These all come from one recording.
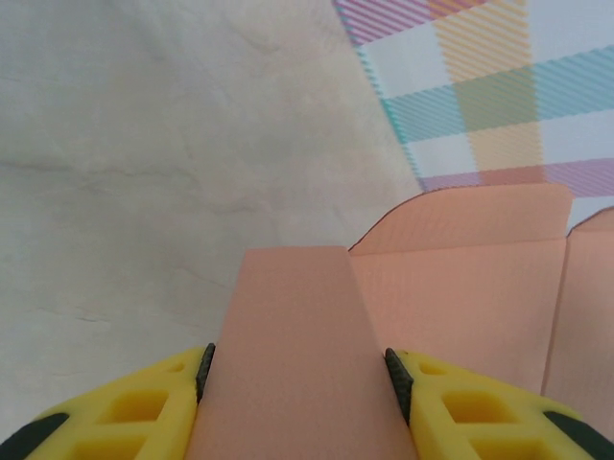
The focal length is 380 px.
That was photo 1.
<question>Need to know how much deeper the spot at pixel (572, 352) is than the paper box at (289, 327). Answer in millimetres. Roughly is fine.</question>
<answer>82 mm</answer>
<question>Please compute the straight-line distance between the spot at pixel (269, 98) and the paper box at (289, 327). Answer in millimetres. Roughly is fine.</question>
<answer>256 mm</answer>
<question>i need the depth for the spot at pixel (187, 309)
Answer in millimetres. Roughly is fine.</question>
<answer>241 mm</answer>
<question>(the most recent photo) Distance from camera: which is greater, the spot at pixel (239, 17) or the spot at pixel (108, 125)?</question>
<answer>the spot at pixel (239, 17)</answer>
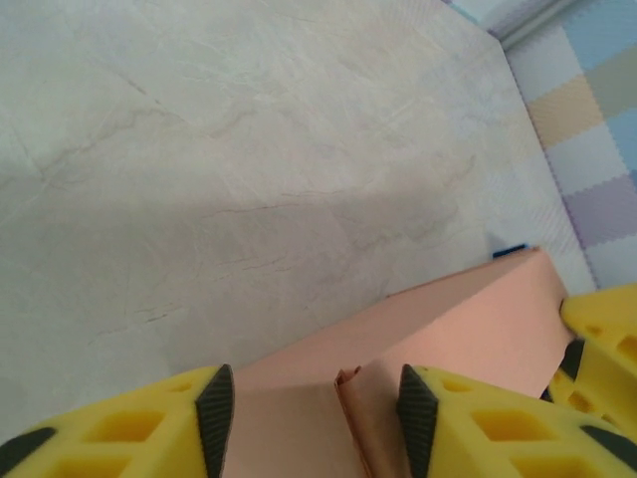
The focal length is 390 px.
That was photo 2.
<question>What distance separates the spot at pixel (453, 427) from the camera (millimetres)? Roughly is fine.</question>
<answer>64 mm</answer>
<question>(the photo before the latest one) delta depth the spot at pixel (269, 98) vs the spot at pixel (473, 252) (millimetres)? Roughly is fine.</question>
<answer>158 mm</answer>
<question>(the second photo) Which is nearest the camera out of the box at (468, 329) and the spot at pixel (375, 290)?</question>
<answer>the box at (468, 329)</answer>
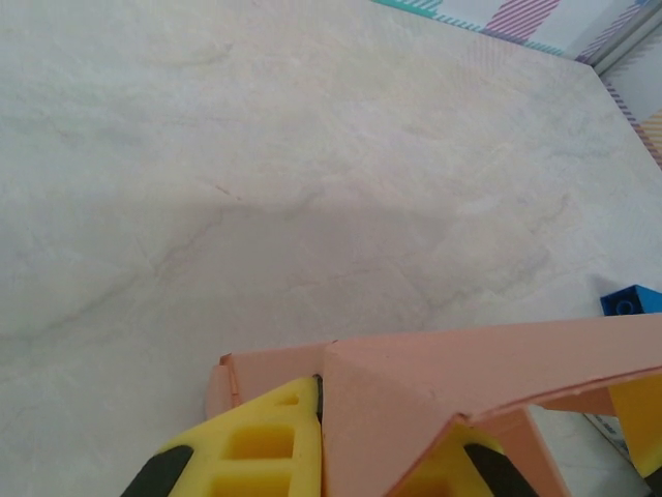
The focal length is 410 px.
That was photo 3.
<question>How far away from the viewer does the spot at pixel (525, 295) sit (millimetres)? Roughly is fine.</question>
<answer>317 mm</answer>
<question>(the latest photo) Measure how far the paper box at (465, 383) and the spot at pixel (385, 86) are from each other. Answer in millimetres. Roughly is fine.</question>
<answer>364 mm</answer>
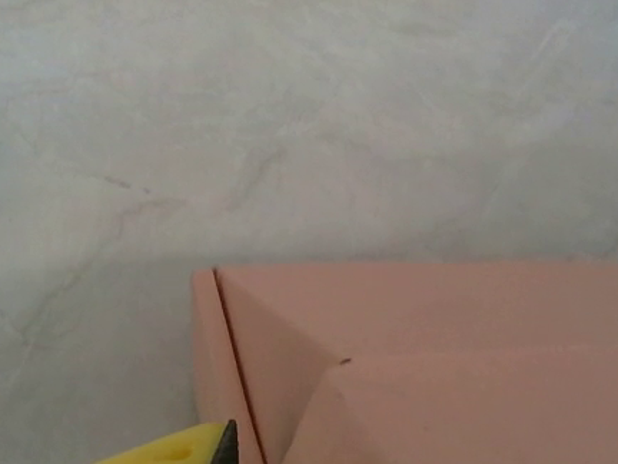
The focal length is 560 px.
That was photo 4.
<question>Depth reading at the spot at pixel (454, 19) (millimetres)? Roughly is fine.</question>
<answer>333 mm</answer>
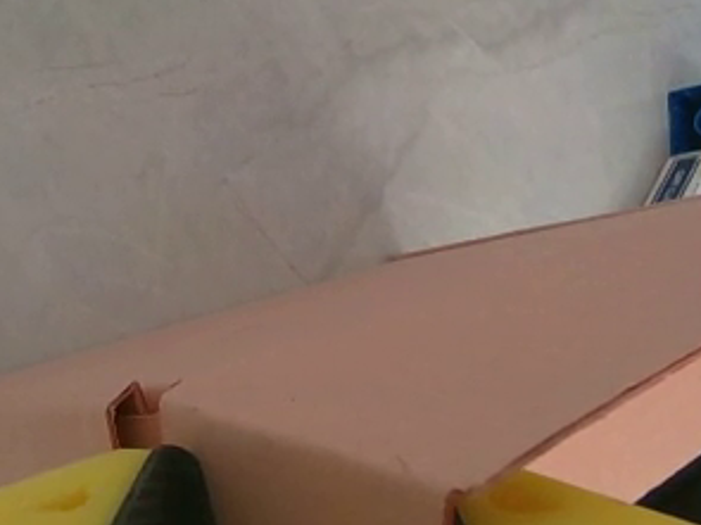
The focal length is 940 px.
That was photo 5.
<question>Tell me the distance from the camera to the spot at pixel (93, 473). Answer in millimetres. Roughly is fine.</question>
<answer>83 mm</answer>
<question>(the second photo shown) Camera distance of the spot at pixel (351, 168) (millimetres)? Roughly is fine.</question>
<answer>282 mm</answer>
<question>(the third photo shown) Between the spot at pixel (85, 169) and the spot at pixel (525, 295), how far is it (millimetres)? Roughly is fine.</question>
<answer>316 mm</answer>
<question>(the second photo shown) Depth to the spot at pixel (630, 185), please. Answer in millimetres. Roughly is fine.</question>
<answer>569 mm</answer>
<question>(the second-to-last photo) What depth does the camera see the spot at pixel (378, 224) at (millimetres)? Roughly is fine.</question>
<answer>232 mm</answer>
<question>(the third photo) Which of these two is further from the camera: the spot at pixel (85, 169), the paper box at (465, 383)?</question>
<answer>the spot at pixel (85, 169)</answer>
